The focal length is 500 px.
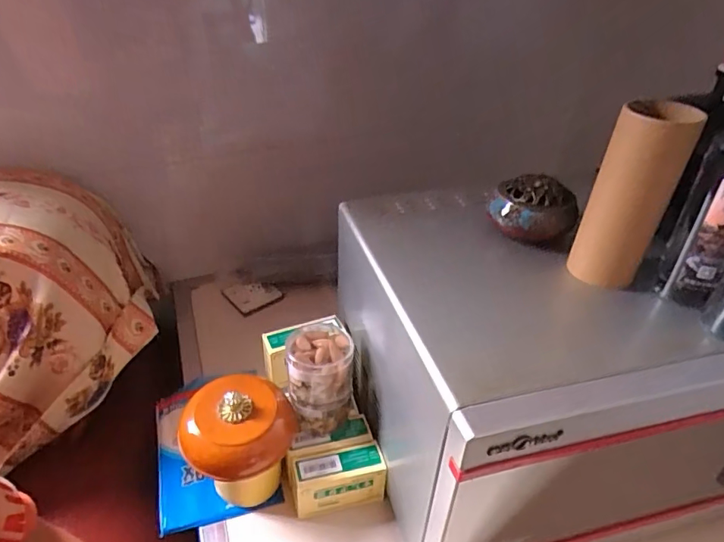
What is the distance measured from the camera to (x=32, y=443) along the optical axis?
22.66 inches

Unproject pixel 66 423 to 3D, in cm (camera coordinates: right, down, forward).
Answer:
(-37.4, 19.3, 60.4)

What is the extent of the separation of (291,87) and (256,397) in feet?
2.072

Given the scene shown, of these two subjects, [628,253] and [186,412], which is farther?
[186,412]

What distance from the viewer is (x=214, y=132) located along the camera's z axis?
1.137 meters

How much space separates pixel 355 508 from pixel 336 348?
19.8 centimetres

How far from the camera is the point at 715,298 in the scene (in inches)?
17.31

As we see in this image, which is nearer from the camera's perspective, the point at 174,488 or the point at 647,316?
the point at 647,316

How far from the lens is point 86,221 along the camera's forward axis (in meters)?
0.662

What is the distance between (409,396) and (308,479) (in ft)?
0.476

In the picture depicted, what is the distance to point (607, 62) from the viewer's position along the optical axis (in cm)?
78.3

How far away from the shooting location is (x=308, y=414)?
585mm

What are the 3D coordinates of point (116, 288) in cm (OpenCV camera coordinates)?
(-33.3, 2.4, 65.1)

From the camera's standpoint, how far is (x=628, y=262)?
18.90 inches

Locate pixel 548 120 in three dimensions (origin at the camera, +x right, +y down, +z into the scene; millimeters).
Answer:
(308, -250, 847)

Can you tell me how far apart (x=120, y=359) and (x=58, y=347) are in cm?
8.4

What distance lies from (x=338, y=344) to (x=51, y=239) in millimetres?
381

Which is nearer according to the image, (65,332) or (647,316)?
(647,316)

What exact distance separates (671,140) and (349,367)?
1.198 feet

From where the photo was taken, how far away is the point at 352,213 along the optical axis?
62.4 cm

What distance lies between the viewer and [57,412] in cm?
58.6

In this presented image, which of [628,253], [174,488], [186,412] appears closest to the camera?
[628,253]

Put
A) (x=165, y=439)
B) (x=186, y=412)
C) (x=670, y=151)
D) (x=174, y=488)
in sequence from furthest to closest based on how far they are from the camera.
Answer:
(x=165, y=439) → (x=174, y=488) → (x=186, y=412) → (x=670, y=151)
